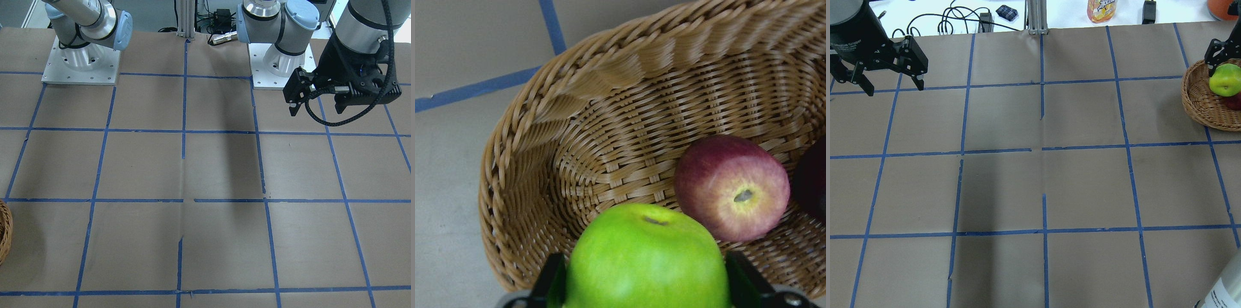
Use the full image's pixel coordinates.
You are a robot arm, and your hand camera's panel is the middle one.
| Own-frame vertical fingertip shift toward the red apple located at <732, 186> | up |
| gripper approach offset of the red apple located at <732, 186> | 0.034 m |
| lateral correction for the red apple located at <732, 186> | right by 0.059 m |
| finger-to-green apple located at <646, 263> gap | 0.028 m |
